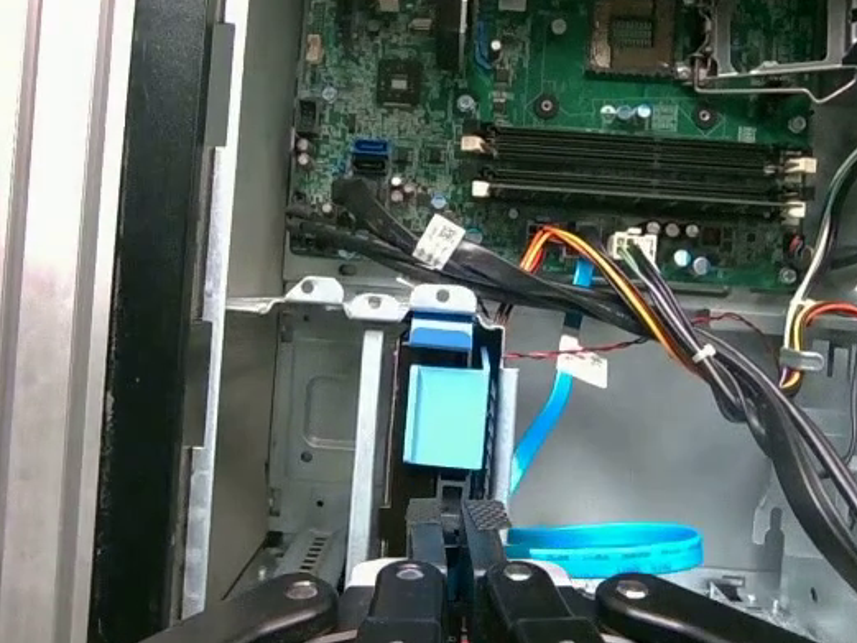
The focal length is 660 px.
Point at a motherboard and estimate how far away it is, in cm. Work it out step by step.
Location: (591, 56)
Endpoints: (303, 40), (835, 89)
Apparent size = √((835 - 303)² + (89 - 40)²) = 534 px
Real size ≈ 24.4 cm
Distance from the camera = focal length × real size / apparent size = 660 × 24.4 / 534 = 30.2 cm
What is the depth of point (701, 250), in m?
0.304
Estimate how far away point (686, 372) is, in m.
0.324
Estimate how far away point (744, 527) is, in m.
0.322
